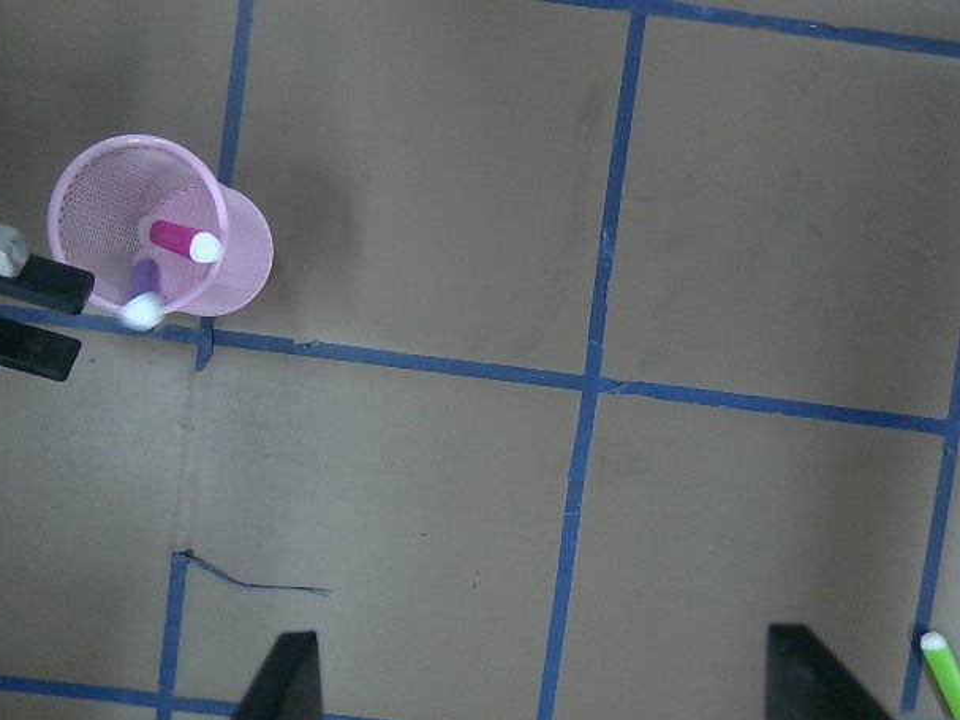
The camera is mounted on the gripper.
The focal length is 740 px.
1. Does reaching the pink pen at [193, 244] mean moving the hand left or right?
left
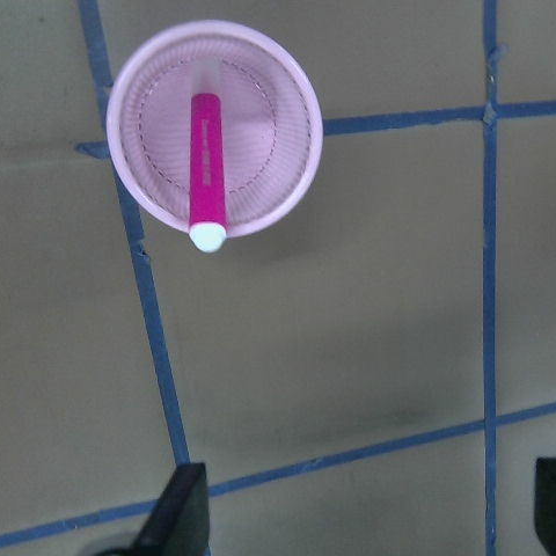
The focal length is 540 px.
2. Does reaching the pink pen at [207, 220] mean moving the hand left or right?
left
